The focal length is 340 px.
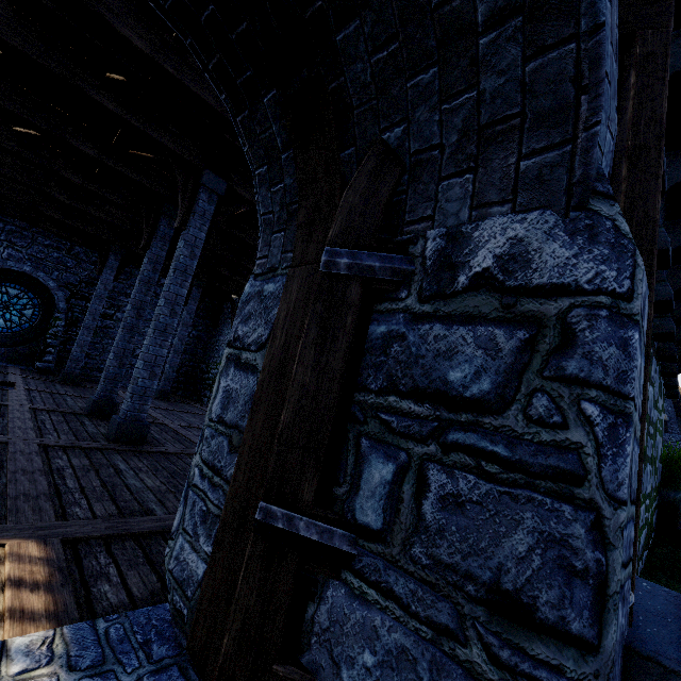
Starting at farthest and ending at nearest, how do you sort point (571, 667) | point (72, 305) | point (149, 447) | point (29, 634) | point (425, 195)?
point (72, 305)
point (149, 447)
point (29, 634)
point (425, 195)
point (571, 667)

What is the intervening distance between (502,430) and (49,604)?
268cm

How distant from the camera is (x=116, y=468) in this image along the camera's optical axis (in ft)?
15.2

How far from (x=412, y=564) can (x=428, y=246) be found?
123cm

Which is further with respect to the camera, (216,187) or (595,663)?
(216,187)

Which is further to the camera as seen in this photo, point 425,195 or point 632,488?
point 425,195

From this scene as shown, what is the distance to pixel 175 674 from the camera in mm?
1713

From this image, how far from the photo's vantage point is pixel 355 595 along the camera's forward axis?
4.12 ft

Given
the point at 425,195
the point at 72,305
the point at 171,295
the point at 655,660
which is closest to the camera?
the point at 655,660

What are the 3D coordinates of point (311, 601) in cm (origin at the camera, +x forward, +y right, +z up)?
(137, -12, -105)

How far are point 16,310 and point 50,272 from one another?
2162 mm

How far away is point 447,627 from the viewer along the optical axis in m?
1.02

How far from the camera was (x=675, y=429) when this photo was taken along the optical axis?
1241 inches

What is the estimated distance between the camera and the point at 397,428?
1.34m

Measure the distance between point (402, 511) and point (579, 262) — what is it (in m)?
1.02

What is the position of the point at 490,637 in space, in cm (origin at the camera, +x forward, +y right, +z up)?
(94, 41, -82)

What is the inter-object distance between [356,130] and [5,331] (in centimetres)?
1828

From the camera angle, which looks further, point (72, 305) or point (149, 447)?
point (72, 305)

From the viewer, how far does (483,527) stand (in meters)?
1.03

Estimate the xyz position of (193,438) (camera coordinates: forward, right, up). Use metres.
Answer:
(7.61, -3.29, -2.20)

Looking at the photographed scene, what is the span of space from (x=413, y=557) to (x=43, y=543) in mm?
2936

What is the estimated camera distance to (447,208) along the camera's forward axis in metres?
1.47

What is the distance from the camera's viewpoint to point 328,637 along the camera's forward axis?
1.28 metres
